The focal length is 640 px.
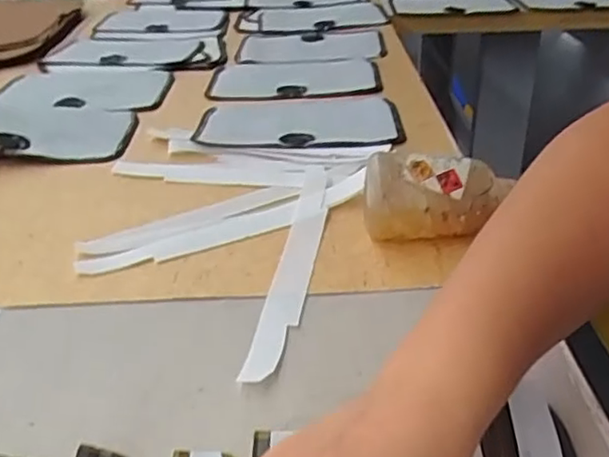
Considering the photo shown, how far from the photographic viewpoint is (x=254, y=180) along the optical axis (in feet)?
1.940

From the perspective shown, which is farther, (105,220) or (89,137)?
(89,137)

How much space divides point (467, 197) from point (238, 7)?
83.5 centimetres

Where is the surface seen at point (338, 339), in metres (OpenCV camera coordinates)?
(0.021, 0.070, 0.402)

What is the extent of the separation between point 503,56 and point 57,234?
953 mm

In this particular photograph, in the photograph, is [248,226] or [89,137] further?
[89,137]

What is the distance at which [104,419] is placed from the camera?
1.158 ft

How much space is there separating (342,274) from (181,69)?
0.519 metres

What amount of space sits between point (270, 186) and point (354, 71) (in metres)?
0.381

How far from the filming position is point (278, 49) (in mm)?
934

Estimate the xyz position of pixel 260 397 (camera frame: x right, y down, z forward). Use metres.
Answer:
(-0.025, 0.096, 0.362)

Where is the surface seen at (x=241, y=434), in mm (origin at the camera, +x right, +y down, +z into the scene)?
(-33, 109, 340)

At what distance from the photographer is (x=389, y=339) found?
39.4 centimetres

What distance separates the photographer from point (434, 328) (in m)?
0.289

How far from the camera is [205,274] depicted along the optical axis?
46.7 centimetres

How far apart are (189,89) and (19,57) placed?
0.279m

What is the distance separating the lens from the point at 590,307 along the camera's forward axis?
31.2 cm

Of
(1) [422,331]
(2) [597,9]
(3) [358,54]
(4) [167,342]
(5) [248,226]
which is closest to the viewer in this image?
(1) [422,331]

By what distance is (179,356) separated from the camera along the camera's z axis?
1.293 ft

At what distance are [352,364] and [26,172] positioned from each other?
1.349ft

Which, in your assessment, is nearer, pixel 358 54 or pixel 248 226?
pixel 248 226

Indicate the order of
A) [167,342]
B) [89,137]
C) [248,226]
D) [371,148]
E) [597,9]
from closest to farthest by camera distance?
[167,342] < [248,226] < [371,148] < [89,137] < [597,9]

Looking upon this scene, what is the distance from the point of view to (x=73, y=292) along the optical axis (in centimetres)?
45.5
